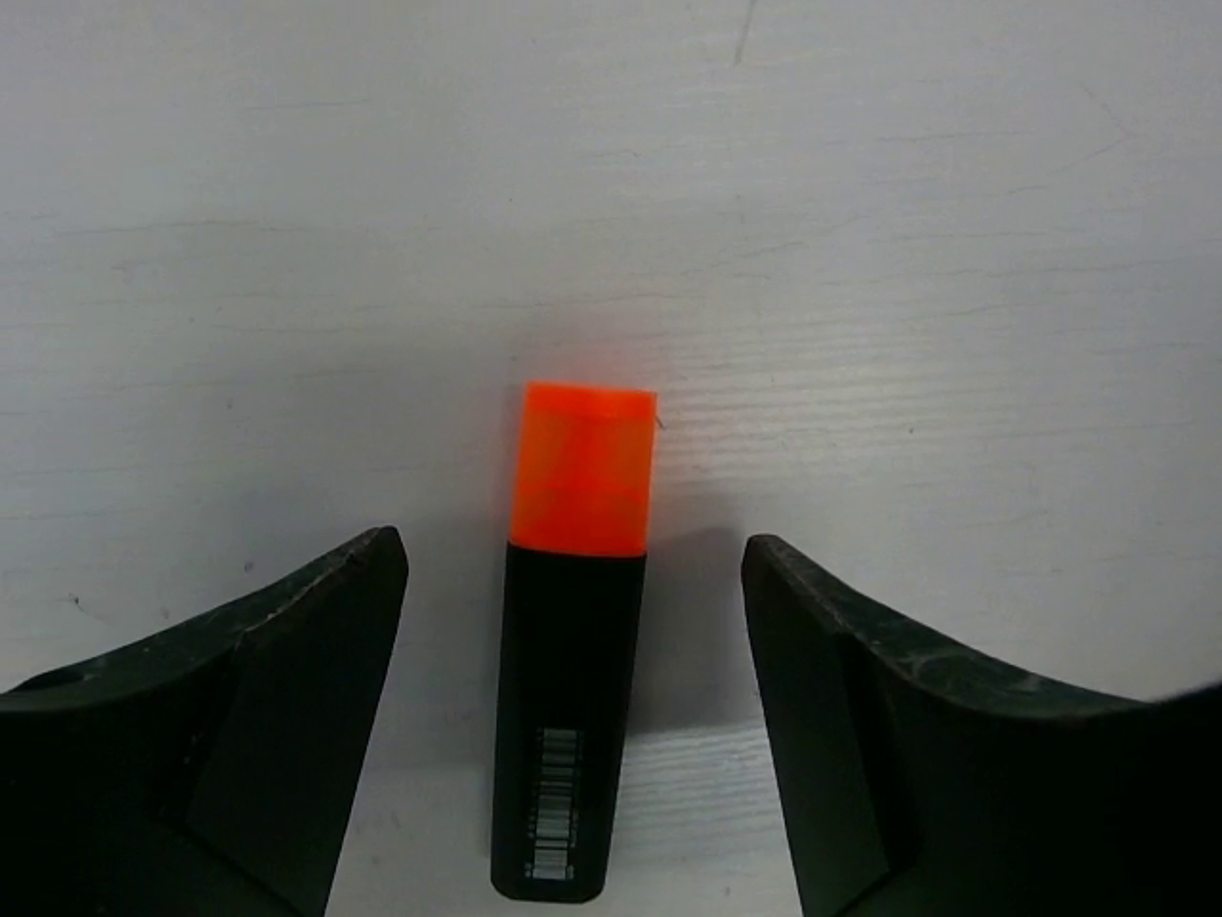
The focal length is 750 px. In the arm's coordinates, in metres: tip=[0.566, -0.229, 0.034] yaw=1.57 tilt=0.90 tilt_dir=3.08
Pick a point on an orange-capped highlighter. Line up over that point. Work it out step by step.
Orange-capped highlighter: at (579, 526)
Where the gripper would land: (569, 550)
Gap right in the picture: about 0.001 m
Gap up in the picture: about 0.006 m
Picture right, in the arm's axes = (cos(yaw), sin(yaw)) = (cos(1.57), sin(1.57)) = (0.001, 1.000)
Picture up, in the arm's axes = (-sin(yaw), cos(yaw)) = (-1.000, 0.001)
Move = gap right * picture right + gap up * picture up = 0.001 * (0.001, 1.000) + 0.006 * (-1.000, 0.001) = (-0.006, 0.001) m
Target = tip + move = (0.566, -0.229) + (-0.006, 0.001) = (0.560, -0.228) m
Distance to move = sqrt((-0.006)^2 + 0.001^2) = 0.006 m
Already lined up (within 0.02 m)? 0.006 < 0.02, so yes
